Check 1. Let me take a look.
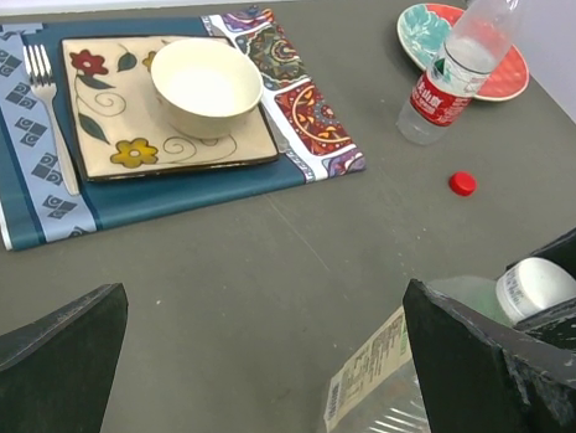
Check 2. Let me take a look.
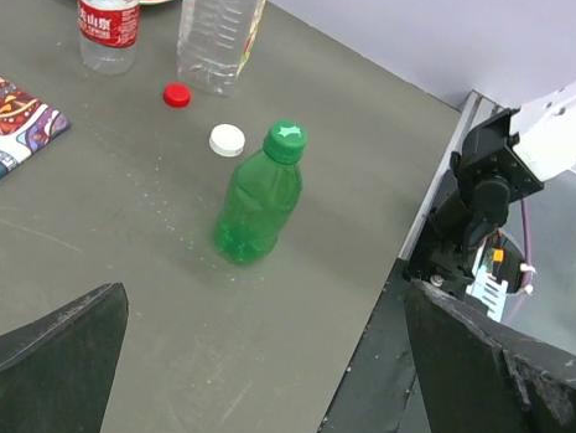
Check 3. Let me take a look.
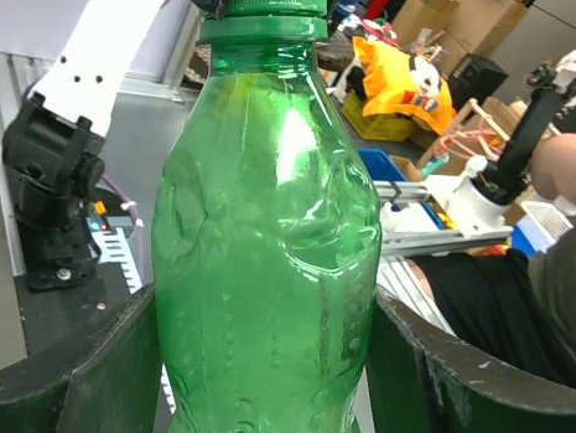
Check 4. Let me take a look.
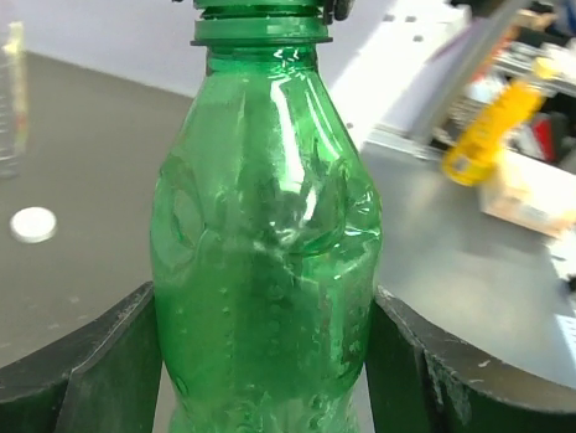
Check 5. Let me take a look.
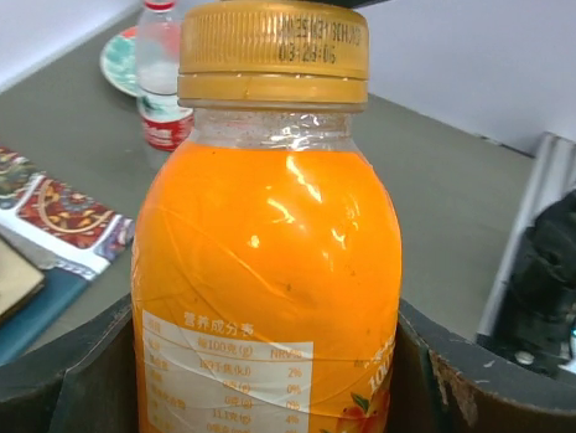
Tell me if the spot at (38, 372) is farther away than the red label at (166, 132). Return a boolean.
False
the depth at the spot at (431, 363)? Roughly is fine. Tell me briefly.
Around 89 mm.
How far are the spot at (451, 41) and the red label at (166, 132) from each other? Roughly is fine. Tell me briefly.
About 443 mm, straight-line.
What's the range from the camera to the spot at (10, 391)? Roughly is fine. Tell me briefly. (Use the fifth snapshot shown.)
Maybe 68 mm.
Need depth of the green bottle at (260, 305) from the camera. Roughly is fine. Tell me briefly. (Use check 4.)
Roughly 109 mm from the viewpoint.
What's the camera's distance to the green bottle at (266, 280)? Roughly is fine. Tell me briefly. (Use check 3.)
106 mm from the camera.
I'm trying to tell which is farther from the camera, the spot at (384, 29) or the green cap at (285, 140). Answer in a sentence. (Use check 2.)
That's the spot at (384, 29).
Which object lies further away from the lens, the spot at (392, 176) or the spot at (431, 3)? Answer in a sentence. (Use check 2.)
It's the spot at (431, 3).
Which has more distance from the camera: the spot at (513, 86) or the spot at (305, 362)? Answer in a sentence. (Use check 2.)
I'd go with the spot at (513, 86).
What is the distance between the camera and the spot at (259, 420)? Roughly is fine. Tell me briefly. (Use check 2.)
Around 396 mm.
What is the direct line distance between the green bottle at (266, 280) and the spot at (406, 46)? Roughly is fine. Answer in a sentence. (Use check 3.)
It's about 3727 mm.
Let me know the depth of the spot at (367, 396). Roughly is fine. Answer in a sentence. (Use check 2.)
The camera is 435 mm from the spot at (367, 396).
